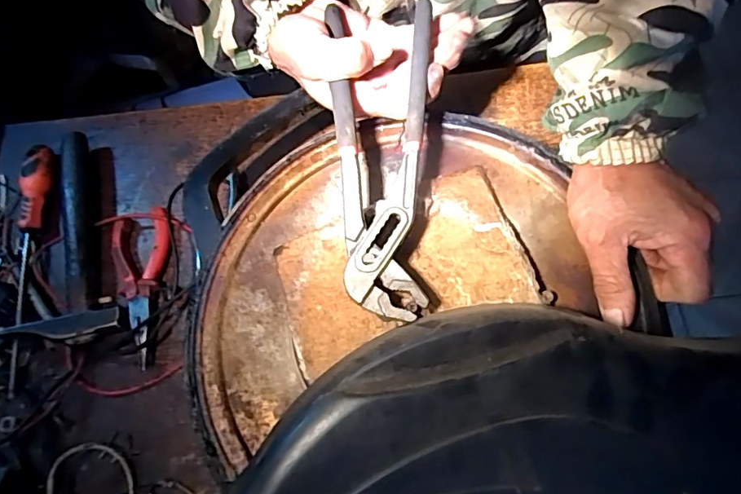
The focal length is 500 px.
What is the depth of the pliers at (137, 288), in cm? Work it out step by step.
Edges: (143, 213), (143, 370)
Real size parallel to the image plane ≈ 13.9 cm
Size in pixels = 370 - 213 = 157 px
Depth = focal length · real size / size in pixels = 500 · 13.9 / 157 = 44.3 cm
